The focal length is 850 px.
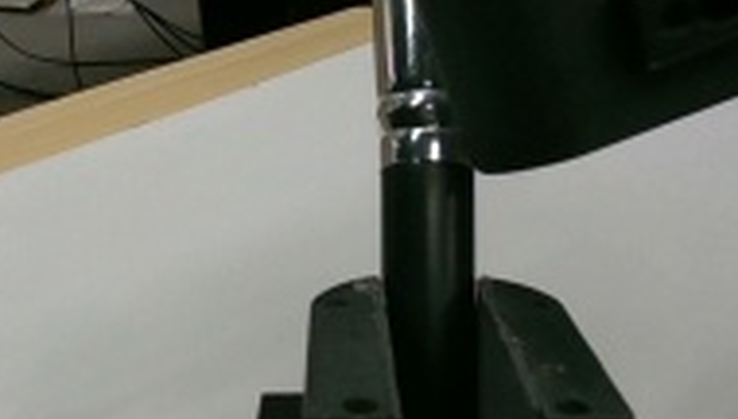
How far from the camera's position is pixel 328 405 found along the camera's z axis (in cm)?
7.1

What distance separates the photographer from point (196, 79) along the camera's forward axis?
520 millimetres

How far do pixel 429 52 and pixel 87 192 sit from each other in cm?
29.7

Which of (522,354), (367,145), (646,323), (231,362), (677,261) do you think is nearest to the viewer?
(522,354)

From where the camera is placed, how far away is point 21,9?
228.1 cm

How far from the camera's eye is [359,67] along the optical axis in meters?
0.497

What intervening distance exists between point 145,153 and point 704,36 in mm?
338

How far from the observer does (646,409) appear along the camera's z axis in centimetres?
26.5

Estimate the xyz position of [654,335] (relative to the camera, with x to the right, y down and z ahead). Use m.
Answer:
(0.102, 0.045, 0.298)

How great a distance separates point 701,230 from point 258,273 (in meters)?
0.189

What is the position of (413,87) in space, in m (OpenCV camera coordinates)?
(0.005, -0.013, 0.096)

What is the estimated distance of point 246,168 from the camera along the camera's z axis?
38.9 cm

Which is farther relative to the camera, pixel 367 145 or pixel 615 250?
pixel 367 145

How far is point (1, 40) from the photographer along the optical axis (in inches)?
85.87

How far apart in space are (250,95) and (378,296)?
0.377 m

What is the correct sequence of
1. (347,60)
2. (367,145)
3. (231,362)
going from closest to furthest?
(231,362), (367,145), (347,60)

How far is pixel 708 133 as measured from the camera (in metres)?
0.444

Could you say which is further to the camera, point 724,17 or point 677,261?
point 677,261

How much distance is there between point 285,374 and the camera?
0.888 feet

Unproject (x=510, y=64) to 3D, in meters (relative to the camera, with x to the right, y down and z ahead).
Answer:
(0.015, -0.015, 0.092)

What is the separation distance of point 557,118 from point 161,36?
7.129 ft

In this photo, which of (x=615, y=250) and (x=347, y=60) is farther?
(x=347, y=60)

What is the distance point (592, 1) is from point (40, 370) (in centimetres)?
23.1
